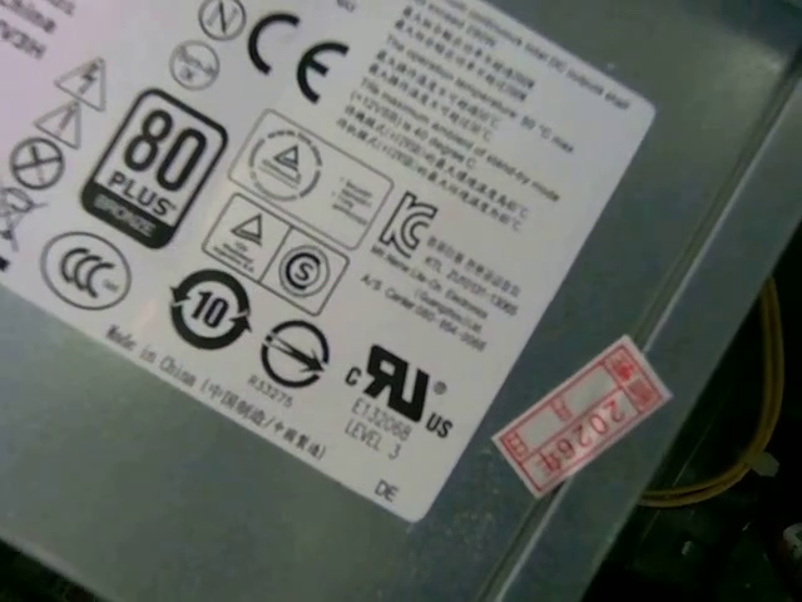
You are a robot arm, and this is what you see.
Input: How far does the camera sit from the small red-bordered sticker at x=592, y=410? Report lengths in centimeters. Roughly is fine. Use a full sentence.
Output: In this image, the depth of the small red-bordered sticker at x=592, y=410 is roughly 4 centimeters.
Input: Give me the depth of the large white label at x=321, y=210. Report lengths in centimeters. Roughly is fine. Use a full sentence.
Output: The distance between the lens and the large white label at x=321, y=210 is 4 centimeters.
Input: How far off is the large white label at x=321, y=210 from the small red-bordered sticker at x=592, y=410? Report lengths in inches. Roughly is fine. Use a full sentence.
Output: The 3D distance between the small red-bordered sticker at x=592, y=410 and the large white label at x=321, y=210 comes to 1 inch.
